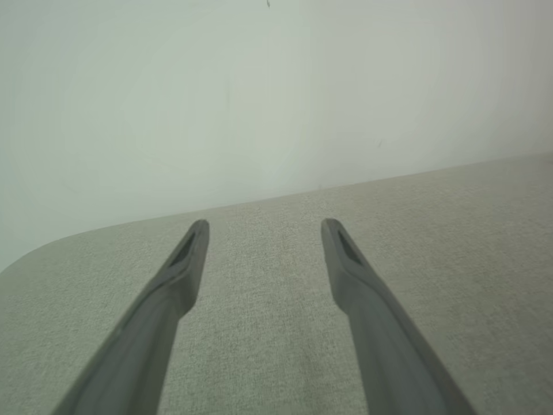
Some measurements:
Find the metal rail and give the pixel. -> Not in the image.
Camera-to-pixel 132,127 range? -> 48.6 centimeters.
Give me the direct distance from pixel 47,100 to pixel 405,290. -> 59.2 centimeters.
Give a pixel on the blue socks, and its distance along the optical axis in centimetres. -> Blue socks not visible.
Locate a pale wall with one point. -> 181,86
